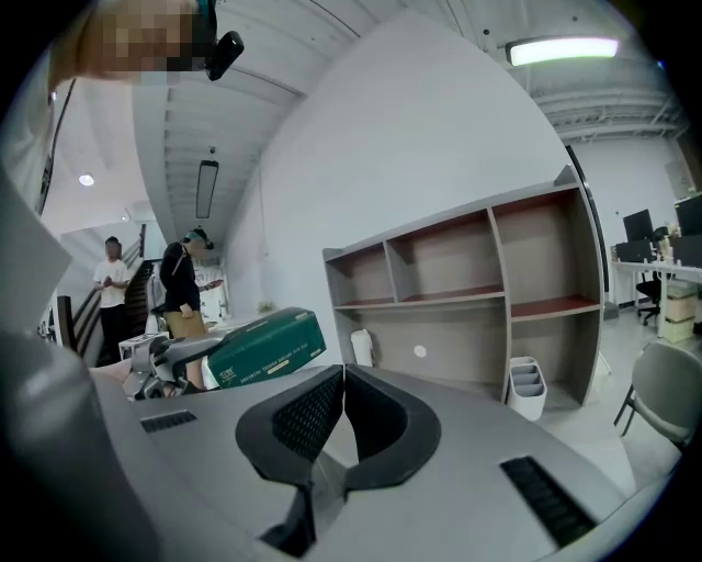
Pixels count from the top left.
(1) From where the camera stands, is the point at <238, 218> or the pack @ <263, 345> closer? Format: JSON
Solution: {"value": "pack @ <263, 345>"}
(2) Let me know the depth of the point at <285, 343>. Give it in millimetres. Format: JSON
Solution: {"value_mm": 223}
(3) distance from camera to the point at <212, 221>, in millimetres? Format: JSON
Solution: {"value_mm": 2627}
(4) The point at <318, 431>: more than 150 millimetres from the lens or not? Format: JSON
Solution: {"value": false}
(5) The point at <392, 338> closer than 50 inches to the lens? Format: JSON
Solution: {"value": true}
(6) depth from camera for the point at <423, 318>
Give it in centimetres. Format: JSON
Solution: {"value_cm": 57.7}
